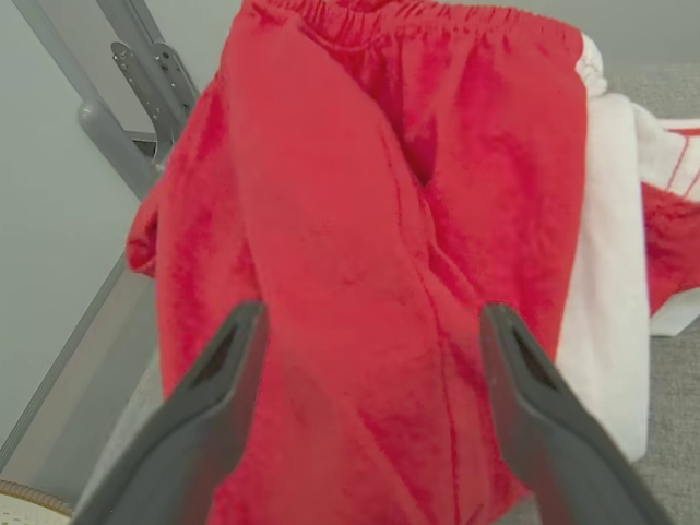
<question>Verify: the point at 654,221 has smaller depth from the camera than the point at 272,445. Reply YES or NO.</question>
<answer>NO</answer>
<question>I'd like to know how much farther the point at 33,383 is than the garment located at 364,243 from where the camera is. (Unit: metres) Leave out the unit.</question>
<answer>0.459</answer>
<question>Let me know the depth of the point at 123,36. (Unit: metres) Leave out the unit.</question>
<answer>0.694</answer>
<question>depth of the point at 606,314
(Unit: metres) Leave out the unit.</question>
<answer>0.132</answer>
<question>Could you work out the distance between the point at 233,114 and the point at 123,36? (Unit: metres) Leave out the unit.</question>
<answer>0.631</answer>
